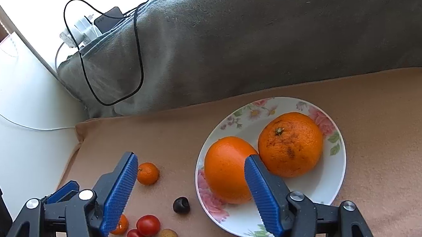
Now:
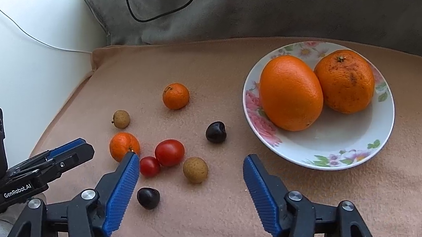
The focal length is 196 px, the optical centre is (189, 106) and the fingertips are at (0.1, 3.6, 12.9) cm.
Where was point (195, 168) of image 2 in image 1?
out of view
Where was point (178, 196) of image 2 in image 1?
out of view
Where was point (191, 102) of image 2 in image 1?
[161, 176]
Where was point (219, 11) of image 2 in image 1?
[168, 88]
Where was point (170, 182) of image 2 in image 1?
out of view
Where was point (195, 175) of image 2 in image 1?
out of view
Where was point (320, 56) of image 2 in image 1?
[269, 114]
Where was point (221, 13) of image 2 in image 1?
[170, 90]
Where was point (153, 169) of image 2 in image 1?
out of view
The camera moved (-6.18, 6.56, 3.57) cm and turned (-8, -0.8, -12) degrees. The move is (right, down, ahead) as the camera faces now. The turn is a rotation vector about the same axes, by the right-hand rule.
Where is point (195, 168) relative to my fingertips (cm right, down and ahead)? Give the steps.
Match in image 1: out of view, so can't triangulate
Depth by eye: about 18.4 cm
Right of the camera: about 0.6 cm
Down from the camera: about 6.1 cm
Offset = (right, down, depth) - fingertips = (0.6, 6.1, 18.4) - (0.1, 3.6, 12.9) = (0.5, 2.5, 5.5) cm
Is that point where the fingertips would close? no
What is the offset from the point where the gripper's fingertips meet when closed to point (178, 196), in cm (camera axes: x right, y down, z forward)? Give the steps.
Match in image 1: out of view, so can't triangulate
Depth by eye: about 18.9 cm
Right of the camera: about -1.1 cm
Down from the camera: about 9.5 cm
Offset = (right, down, depth) - fingertips = (-1.1, 9.5, 18.9) - (0.1, 3.6, 12.9) = (-1.2, 5.9, 6.0) cm
Is that point where the fingertips would close? no
